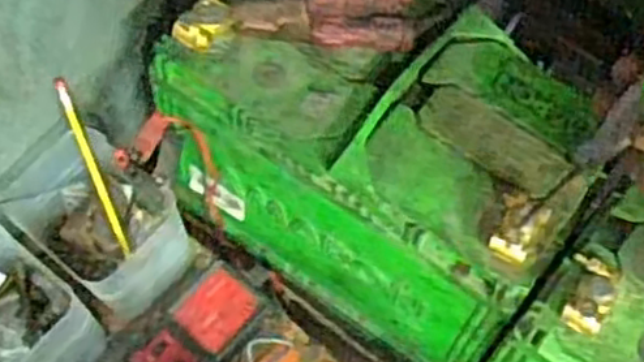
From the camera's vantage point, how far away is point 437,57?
0.625 metres

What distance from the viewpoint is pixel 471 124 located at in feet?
1.994

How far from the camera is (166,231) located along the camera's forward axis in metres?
0.649

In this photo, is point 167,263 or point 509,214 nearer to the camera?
point 509,214

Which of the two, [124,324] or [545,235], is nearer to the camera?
[545,235]

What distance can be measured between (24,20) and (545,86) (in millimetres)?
349

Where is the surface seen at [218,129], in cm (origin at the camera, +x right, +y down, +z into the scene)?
(-7.1, -3.5, 62.5)

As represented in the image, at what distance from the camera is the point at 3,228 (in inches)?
24.91

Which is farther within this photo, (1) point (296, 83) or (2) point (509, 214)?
(1) point (296, 83)

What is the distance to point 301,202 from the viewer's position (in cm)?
64.3

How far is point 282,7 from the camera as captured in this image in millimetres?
598

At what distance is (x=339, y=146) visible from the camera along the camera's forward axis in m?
0.590

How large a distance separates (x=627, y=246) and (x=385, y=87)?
0.637ft

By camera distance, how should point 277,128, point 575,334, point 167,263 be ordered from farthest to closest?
point 167,263 → point 277,128 → point 575,334

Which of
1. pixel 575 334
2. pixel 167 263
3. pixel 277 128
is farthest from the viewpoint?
pixel 167 263

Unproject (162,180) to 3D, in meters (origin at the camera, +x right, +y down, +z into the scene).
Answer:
(-0.111, 0.000, 0.629)

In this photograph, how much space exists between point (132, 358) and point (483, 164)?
0.293 metres

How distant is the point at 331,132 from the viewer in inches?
23.40

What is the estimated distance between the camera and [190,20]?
0.593 meters

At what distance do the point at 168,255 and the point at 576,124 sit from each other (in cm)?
30.4

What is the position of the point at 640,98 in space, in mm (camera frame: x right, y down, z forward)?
(153, -40, 425)

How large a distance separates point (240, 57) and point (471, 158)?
17.1 centimetres

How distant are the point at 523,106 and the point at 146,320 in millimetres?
322
